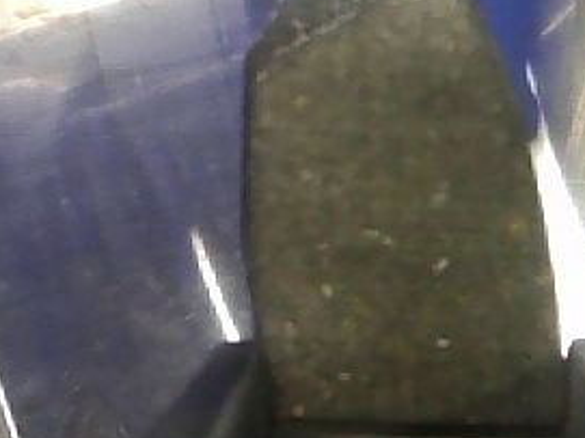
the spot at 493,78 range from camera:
10.7 centimeters
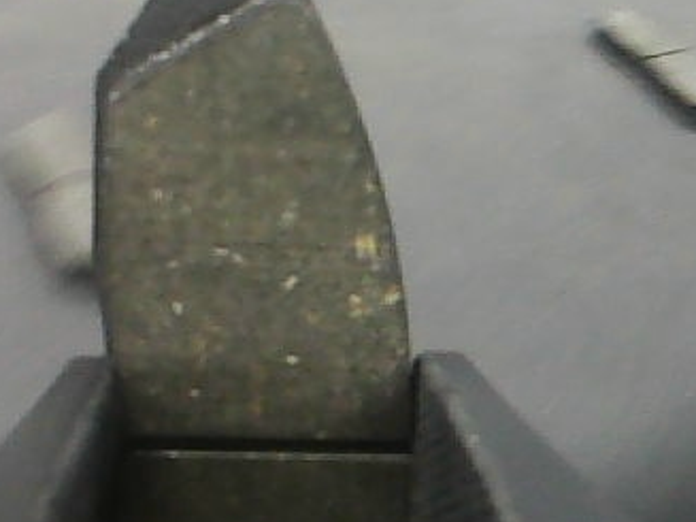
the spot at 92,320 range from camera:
40.7 centimeters
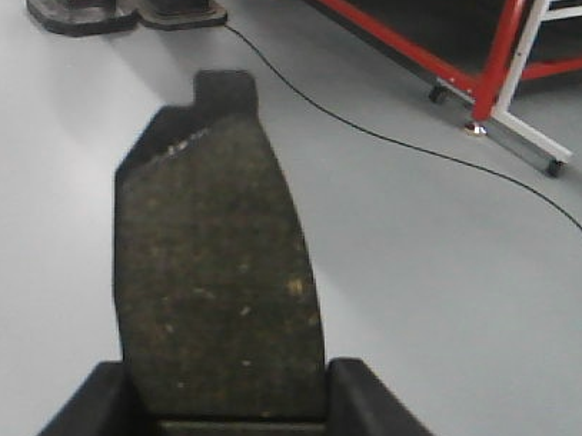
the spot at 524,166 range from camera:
225.2 centimeters
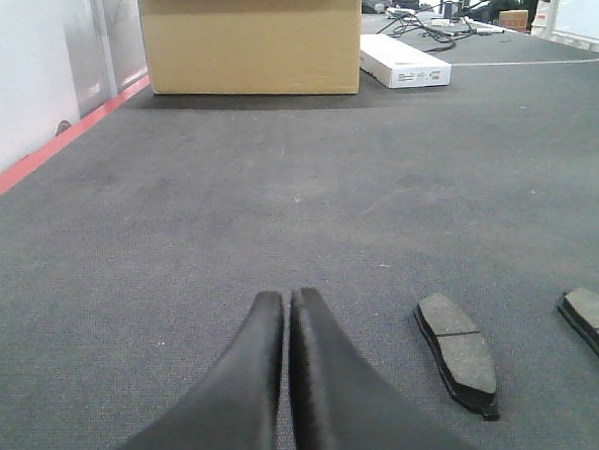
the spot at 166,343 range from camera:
36.6 centimeters
